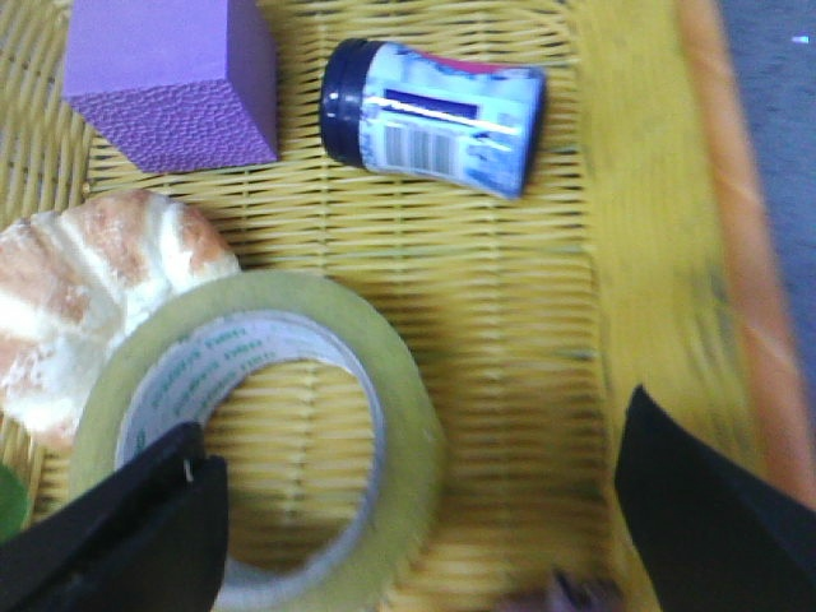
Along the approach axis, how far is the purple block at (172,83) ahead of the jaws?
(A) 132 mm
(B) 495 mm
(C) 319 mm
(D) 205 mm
A
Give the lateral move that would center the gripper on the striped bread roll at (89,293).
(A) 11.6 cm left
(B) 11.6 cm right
A
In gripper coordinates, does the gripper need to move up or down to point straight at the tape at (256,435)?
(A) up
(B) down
B
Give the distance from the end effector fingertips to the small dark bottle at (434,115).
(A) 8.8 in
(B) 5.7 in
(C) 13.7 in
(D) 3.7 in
B
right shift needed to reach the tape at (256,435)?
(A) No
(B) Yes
A
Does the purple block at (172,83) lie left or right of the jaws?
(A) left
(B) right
A
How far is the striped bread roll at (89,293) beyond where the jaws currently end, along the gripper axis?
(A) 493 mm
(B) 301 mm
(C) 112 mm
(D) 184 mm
C
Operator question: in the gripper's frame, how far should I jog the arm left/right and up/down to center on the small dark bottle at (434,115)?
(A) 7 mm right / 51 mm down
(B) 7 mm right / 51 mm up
B
